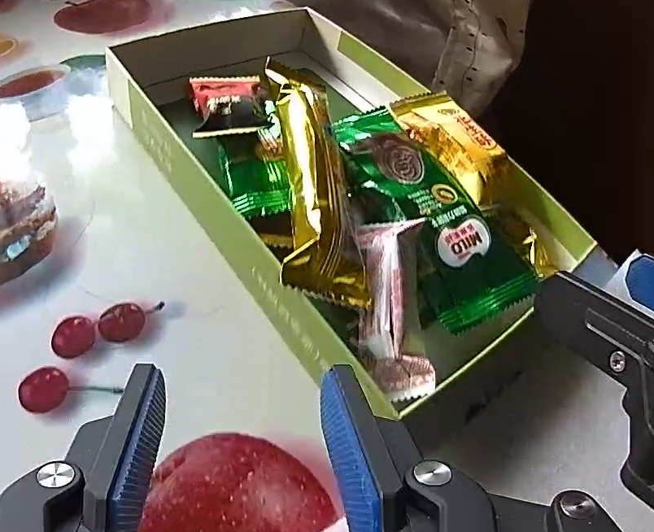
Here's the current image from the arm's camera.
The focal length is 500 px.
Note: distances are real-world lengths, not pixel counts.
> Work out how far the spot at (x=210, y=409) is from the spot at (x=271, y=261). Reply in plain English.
Around 5.9 centimeters.
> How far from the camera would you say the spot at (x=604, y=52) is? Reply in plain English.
Looks like 73.2 centimeters.
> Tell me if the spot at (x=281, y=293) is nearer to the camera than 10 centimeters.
No
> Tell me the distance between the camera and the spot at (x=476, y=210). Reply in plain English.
Maybe 21.8 centimeters.
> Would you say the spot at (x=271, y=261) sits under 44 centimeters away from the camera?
Yes
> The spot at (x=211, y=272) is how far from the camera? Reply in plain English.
Estimated at 21.1 centimeters.
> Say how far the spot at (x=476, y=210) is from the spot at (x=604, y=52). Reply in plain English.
About 75.9 centimeters.
